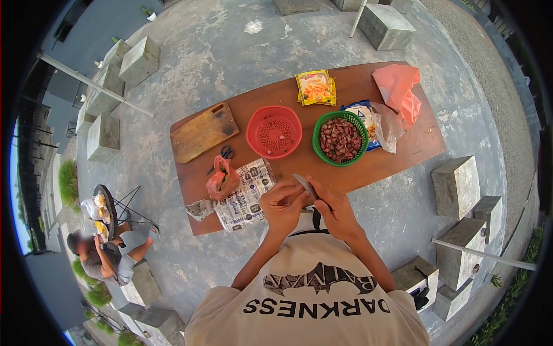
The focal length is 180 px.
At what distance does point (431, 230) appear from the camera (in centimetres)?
138.8

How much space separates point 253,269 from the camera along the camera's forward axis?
0.373 m

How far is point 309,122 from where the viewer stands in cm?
78.2

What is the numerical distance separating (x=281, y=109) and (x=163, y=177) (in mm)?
1551

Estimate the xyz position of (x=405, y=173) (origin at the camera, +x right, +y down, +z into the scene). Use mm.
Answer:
(1218, 27, 1433)

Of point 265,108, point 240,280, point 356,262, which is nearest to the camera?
point 356,262

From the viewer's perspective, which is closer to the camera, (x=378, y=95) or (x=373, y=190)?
(x=378, y=95)

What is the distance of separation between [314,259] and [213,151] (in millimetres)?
683

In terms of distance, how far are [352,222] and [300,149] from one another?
0.482m

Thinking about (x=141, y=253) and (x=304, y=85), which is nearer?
(x=304, y=85)

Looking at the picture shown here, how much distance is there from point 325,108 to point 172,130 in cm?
79.5

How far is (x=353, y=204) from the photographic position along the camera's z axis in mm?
1452

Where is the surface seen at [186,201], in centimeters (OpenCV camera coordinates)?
(-48.5, 15.8, 79.4)

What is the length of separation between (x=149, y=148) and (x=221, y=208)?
161.6 centimetres

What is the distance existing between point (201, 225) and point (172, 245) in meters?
1.269

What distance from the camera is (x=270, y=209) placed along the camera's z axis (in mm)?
325

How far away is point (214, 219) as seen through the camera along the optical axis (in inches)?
30.30

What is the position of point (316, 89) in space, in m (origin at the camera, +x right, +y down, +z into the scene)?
(0.158, -0.369, 0.740)

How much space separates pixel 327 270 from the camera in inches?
11.78

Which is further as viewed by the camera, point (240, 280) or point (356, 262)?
point (240, 280)

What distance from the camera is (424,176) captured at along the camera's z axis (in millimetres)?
1417

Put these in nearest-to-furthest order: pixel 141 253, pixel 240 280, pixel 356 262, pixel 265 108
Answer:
pixel 356 262
pixel 240 280
pixel 265 108
pixel 141 253

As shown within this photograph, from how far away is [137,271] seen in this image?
1303mm
